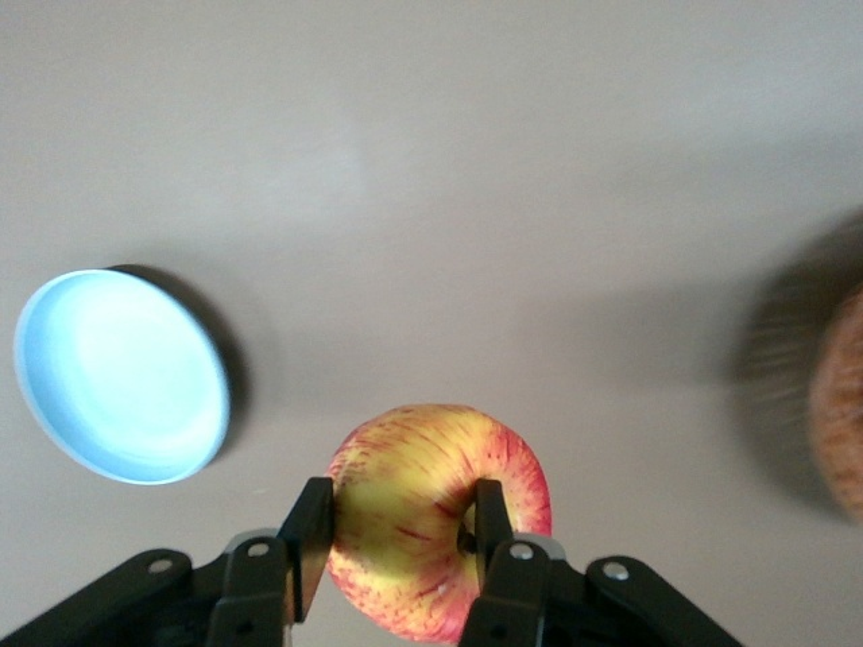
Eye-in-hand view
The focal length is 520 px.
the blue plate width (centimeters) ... 20.6
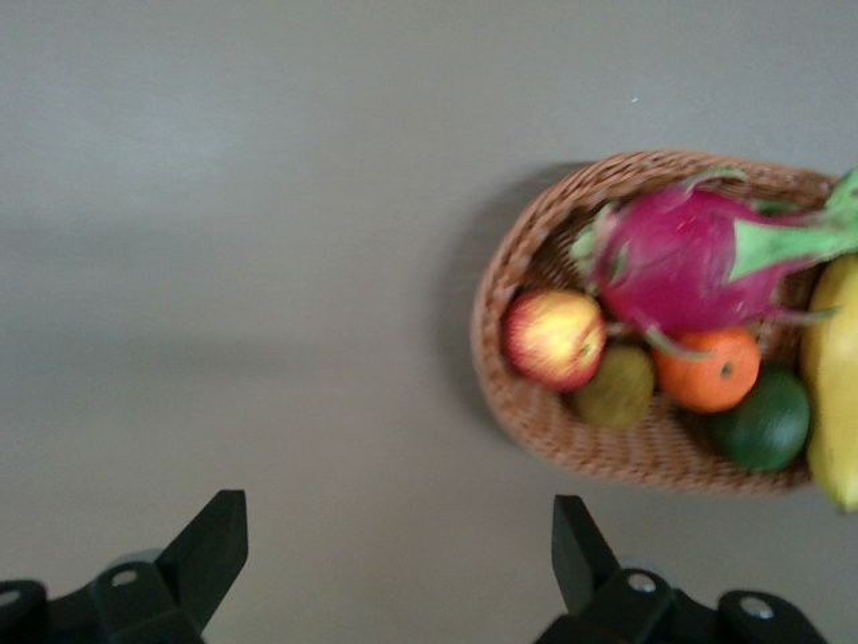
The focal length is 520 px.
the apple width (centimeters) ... 7.1
